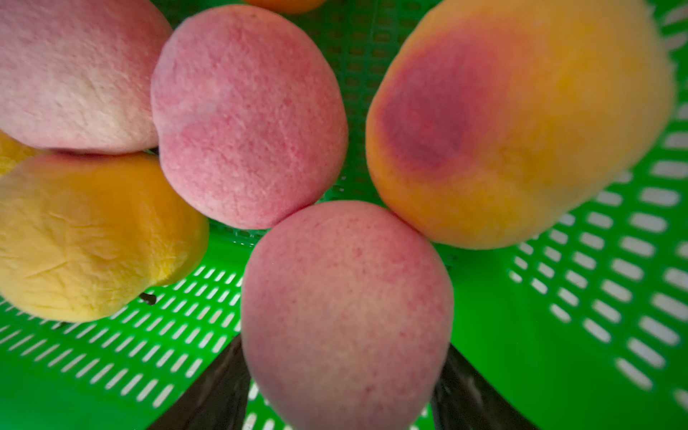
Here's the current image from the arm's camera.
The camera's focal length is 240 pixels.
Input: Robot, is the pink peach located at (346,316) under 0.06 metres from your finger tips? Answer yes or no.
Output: Yes.
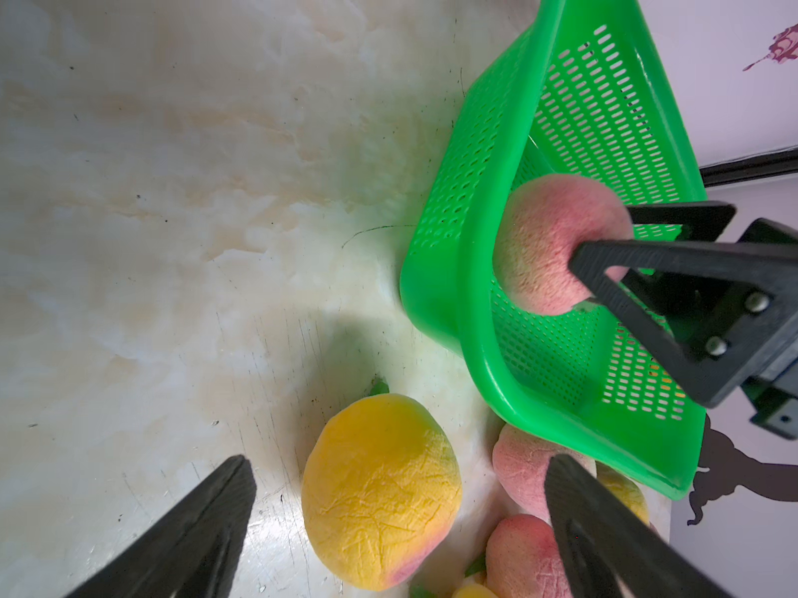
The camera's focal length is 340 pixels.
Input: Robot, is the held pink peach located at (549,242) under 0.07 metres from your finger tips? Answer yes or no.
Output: No.
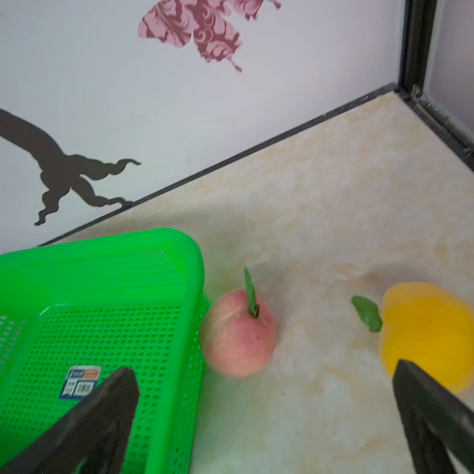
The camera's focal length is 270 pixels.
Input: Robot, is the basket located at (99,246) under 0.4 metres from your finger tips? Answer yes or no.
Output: Yes.
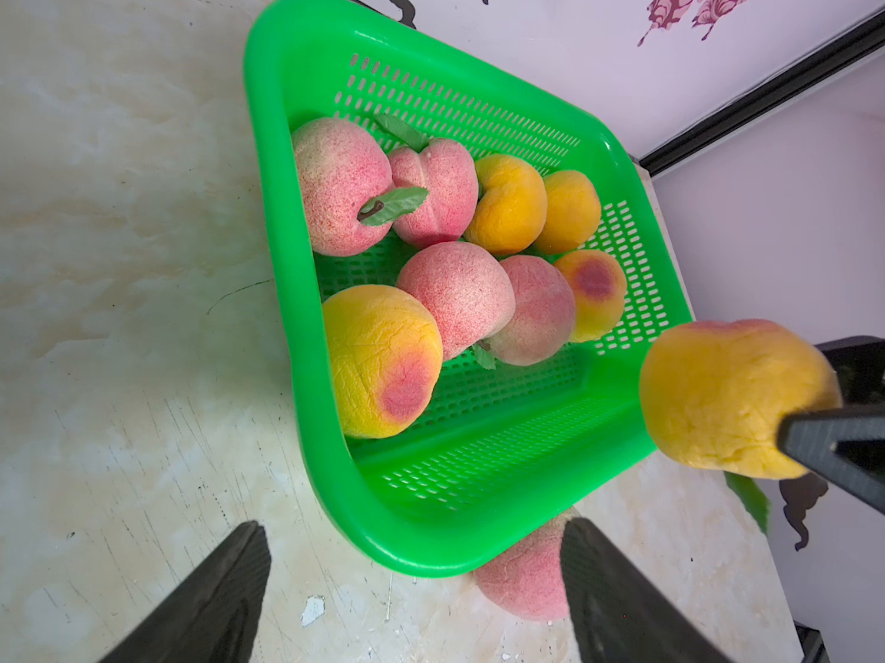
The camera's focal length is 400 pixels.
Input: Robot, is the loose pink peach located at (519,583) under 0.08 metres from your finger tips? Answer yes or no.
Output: No.
